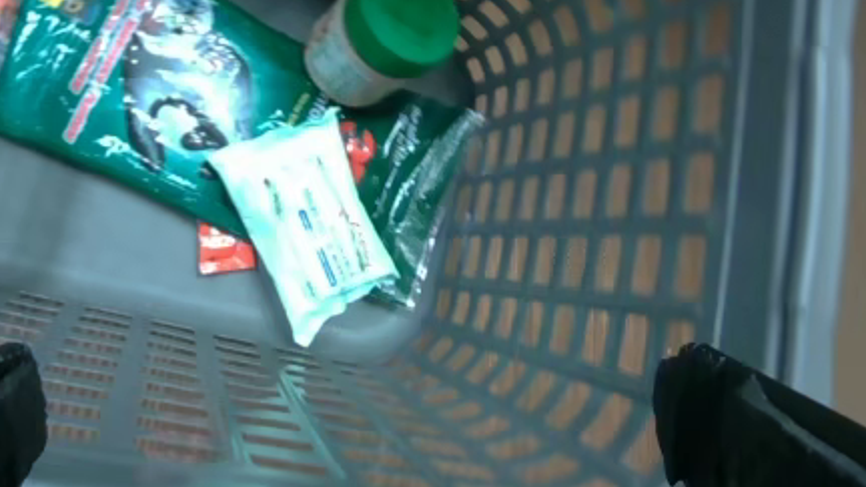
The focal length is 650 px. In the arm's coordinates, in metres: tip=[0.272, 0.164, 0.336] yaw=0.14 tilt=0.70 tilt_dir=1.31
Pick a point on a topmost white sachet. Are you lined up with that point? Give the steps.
Topmost white sachet: at (307, 219)
Where the gripper would land if lowered vertically: (192, 292)
Offset right in the image ≈ 0.061 m
Offset up in the image ≈ 0.043 m
Image right, in the arm's axes = (cos(yaw), sin(yaw)) = (cos(0.14), sin(0.14)) = (0.990, 0.140)
Image up, in the arm's axes = (-sin(yaw), cos(yaw)) = (-0.140, 0.990)
Move = offset right × image right + offset up × image up = 0.061 × (0.990, 0.140) + 0.043 × (-0.140, 0.990) = (0.054, 0.051) m
New position = tip + move = (0.272, 0.164) + (0.054, 0.051) = (0.326, 0.215) m
Length of the move = √(0.054² + 0.051²) = 0.074 m
Lined up (within 0.02 m)? 0.074 ≥ 0.02, so no
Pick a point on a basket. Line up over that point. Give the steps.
Basket: at (808, 91)
Where the gripper would land if lowered vertically: (192, 292)
Offset right in the image ≈ 0.193 m
Offset up in the image ≈ 0.081 m
Image right, in the arm's axes = (cos(yaw), sin(yaw)) = (cos(0.14), sin(0.14)) = (0.990, 0.140)
Image up, in the arm's axes = (-sin(yaw), cos(yaw)) = (-0.140, 0.990)
Move = offset right × image right + offset up × image up = 0.193 × (0.990, 0.140) + 0.081 × (-0.140, 0.990) = (0.180, 0.107) m
New position = tip + move = (0.272, 0.164) + (0.180, 0.107) = (0.452, 0.271) m
Length of the move = √(0.180² + 0.107²) = 0.209 m
Lined up already (within 0.02 m)? 0.209 ≥ 0.02, so no
